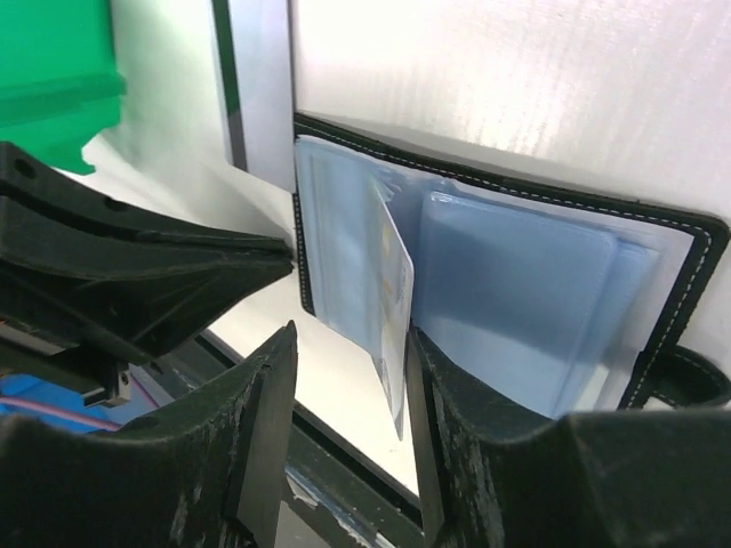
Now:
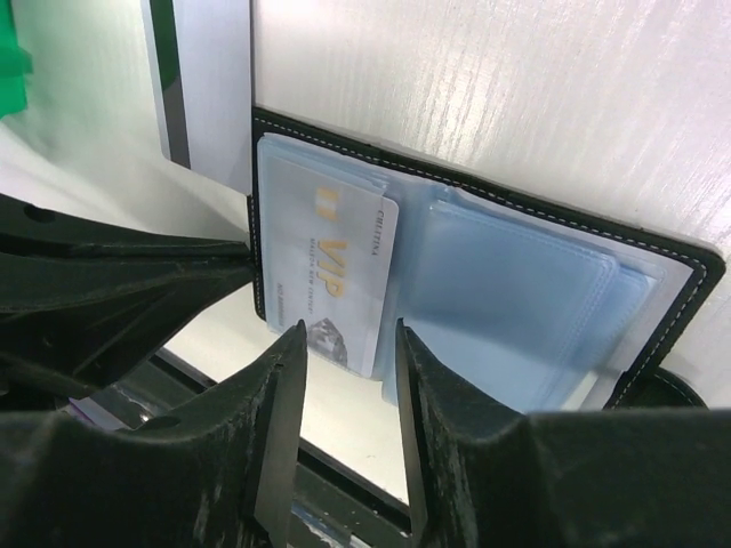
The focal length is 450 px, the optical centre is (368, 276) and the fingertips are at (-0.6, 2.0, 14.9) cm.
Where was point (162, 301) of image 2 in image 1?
[209, 285]
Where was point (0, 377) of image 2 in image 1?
[75, 333]
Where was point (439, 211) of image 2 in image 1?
[440, 201]
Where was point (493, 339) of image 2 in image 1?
[504, 329]
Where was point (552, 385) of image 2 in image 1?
[568, 371]
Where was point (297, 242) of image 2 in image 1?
[327, 236]
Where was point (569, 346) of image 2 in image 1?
[579, 328]
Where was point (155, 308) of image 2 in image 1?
[202, 291]
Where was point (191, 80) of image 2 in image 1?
[247, 94]
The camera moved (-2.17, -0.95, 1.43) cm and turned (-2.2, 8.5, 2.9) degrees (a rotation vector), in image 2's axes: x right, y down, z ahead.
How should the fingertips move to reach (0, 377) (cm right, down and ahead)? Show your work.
Match in image 1: (75, 333)
Lens distortion: small
With the camera's turn undone = (75, 333) rotated by (2.2, -8.5, -2.9) degrees = (-26, 339)
Parallax in y = 339 - 377 = -38 px
Pixels from centre = 339 - 276 = 63 px
Depth = (focal length * move down - pixels from centre * move ahead) / parallax = (450 * (-0.95) - 63 * 1.43) / (-38) = (-427.5 - 90.09) / (-38) = -517.59 / (-38) = 13.6 cm
Right of the camera: about -11.3 cm
Down from the camera: about 3.1 cm
From the fingertips = (right, down, depth) - fingertips = (-11.3, 3.1, 13.6) - (-0.6, 2.0, 14.9) = (-10.7, 1.1, -1.3) cm
Between the fingers? no
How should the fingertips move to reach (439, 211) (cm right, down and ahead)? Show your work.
Match in image 1: (440, 201)
Lens distortion: small
With the camera's turn undone = (440, 201) rotated by (2.2, -8.5, -2.9) degrees = (369, 182)
Parallax in x = 369 - 439 = -70 px
Pixels from centre = 369 - 368 = 1 px
Depth = (focal length * move right - pixels from centre * move ahead) / parallax = (450 * (-2.17) - 1 * 1.43) / (-70) = (-976.5 - 1.43) / (-70) = -977.93 / (-70) = 14.0 cm
Right of the camera = (x - centre x) * depth / focal length = (439 - 368) * 14.0 / 450 = 2.2 cm
Down from the camera = (y - centre y) * depth / focal length = (211 - 276) * 14.0 / 450 = -2.0 cm
From the fingertips = (right, down, depth) - fingertips = (2.2, -2.0, 14.0) - (-0.6, 2.0, 14.9) = (2.8, -4.0, -0.9) cm
Between the fingers? no
